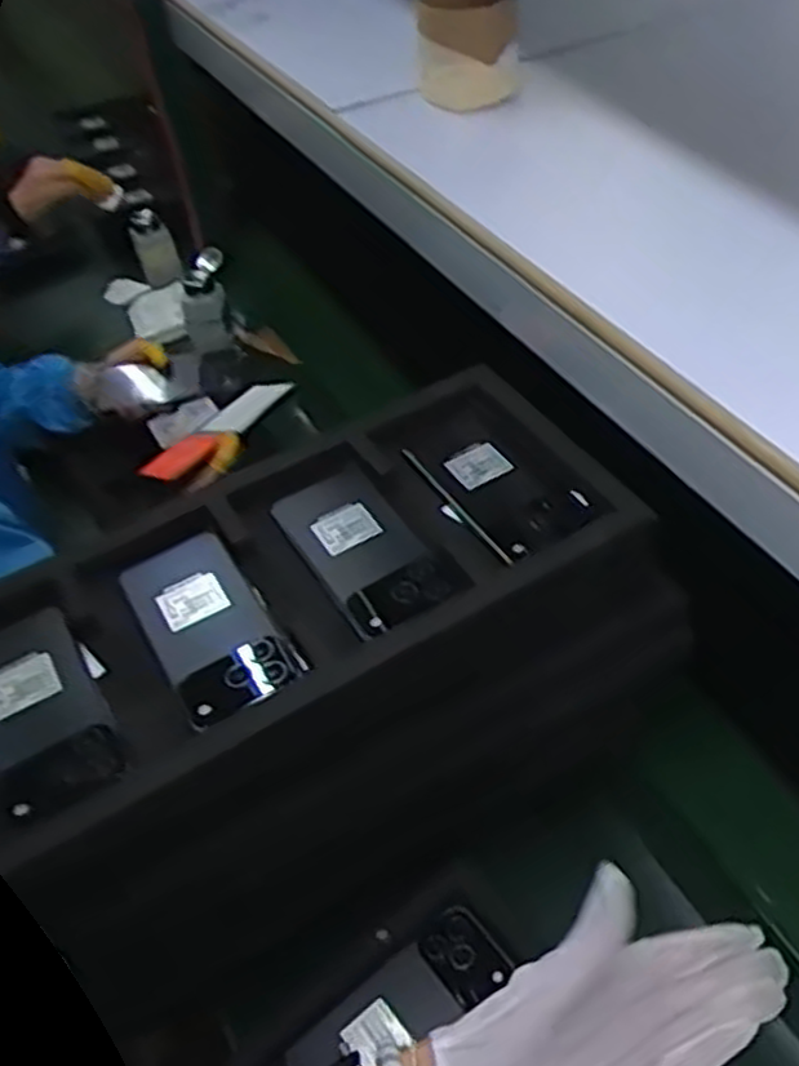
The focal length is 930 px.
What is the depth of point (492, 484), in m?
0.679
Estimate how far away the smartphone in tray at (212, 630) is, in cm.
59.8
